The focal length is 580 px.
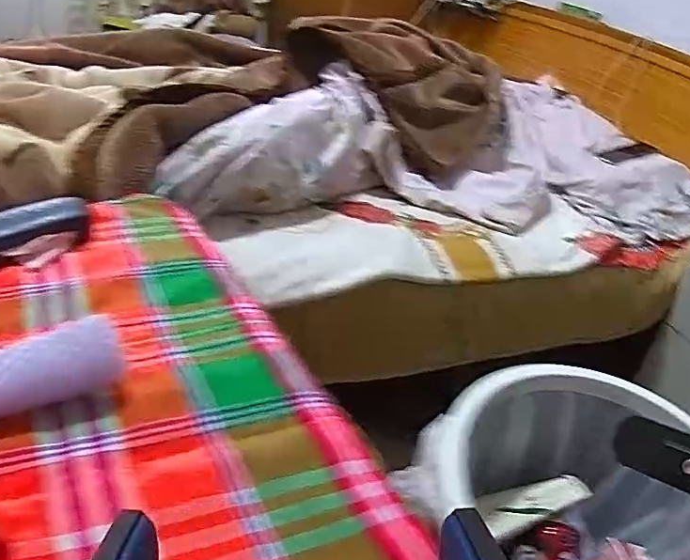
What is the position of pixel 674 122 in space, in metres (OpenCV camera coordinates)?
(0.873, -0.448, 1.324)

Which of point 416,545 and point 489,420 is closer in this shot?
point 416,545

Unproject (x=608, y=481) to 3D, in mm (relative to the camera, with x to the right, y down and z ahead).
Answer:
(207, 148, 394)

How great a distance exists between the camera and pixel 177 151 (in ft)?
2.226

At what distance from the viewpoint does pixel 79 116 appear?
78.3 cm

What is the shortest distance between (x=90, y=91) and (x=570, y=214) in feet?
3.080

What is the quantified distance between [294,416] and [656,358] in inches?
40.74

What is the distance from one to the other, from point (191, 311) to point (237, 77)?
70.2 cm

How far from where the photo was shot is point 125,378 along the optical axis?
0.301m

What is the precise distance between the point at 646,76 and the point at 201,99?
1.263 m

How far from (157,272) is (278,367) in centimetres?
13.3

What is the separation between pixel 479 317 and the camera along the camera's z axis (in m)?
0.826

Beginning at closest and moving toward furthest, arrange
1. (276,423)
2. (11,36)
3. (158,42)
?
1. (276,423)
2. (158,42)
3. (11,36)

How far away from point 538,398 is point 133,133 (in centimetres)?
52.1

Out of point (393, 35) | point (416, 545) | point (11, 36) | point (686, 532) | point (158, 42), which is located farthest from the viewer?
point (11, 36)

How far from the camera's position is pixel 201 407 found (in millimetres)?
293

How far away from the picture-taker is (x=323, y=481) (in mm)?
266

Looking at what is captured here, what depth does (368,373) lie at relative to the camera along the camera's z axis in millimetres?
770

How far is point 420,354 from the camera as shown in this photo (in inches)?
31.50

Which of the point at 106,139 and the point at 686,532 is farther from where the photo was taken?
the point at 106,139

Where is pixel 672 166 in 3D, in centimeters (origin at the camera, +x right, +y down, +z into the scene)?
(73.8, -28.0, 114.5)

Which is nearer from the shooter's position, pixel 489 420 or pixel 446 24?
pixel 489 420

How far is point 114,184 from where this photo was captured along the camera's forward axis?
596 millimetres
